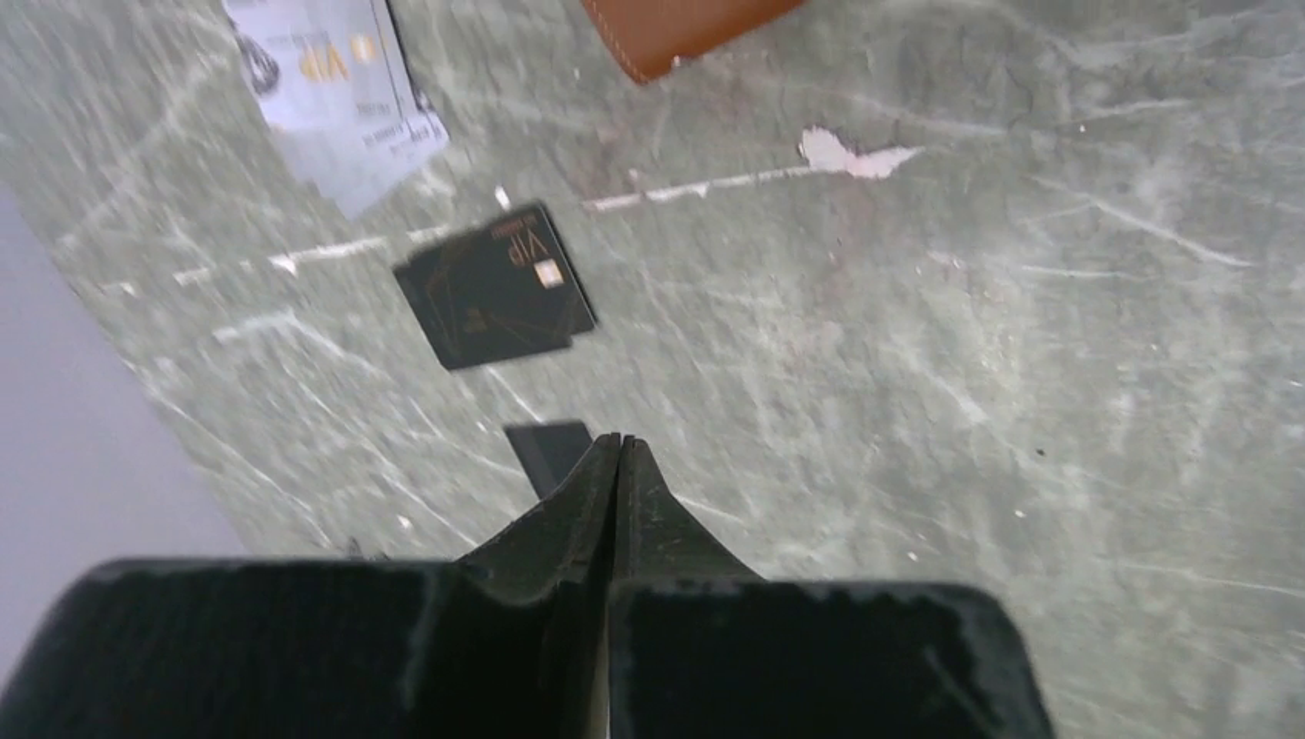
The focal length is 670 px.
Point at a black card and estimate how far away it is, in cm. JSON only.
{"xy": [491, 285], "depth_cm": 28.1}
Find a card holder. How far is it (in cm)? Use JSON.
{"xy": [654, 31], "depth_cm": 18.2}
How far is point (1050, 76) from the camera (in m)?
0.160
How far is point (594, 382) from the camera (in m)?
0.285
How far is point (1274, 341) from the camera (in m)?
0.165
